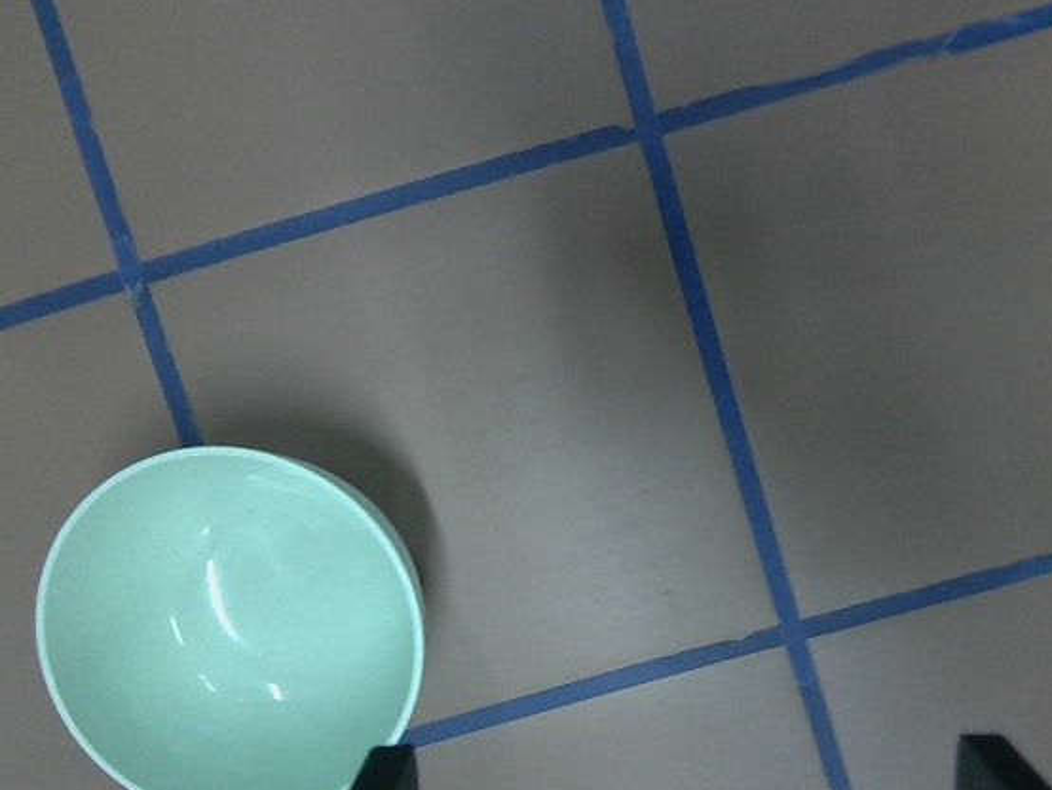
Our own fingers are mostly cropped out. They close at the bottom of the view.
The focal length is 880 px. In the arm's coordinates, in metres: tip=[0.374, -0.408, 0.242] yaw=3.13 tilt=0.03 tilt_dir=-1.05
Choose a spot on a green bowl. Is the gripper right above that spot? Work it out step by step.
Green bowl: pixel (230, 606)
Going straight down, the gripper lands at: (653, 525)
Gap right in the picture ≈ -0.189 m
Gap up in the picture ≈ -0.029 m
Picture right, in the arm's axes = (cos(yaw), sin(yaw)) = (cos(3.13), sin(3.13)) = (-1.000, 0.012)
Picture up, in the arm's axes = (-sin(yaw), cos(yaw)) = (-0.012, -1.000)
Move = gap right · picture right + gap up · picture up = -0.189 · (-1.000, 0.012) + (-0.029) · (-0.012, -1.000) = (0.189, 0.027) m
New position = tip + move = (0.374, -0.408) + (0.189, 0.027) = (0.563, -0.381) m
Length of the move = √(0.189² + 0.027²) = 0.191 m
Lined up (within 0.02 m)? 0.191 ≥ 0.02, so no
